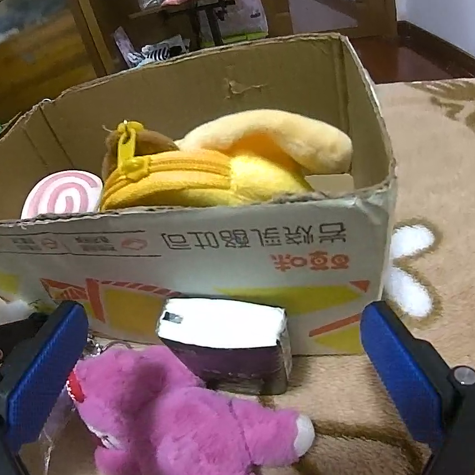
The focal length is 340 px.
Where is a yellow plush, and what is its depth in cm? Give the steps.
Location: (254, 156)
Edges: (115, 169), (351, 148)
Apparent size = √((351 - 115)² + (169 - 148)²) = 237 px
Actual size ≈ 7.5 cm
Depth = focal length × actual size / apparent size = 340 × 7.5 / 237 = 10.8 cm
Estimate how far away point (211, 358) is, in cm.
12.3
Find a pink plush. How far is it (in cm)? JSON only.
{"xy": [168, 434], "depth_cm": 11.1}
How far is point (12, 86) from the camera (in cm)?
126.0
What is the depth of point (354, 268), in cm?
10.6
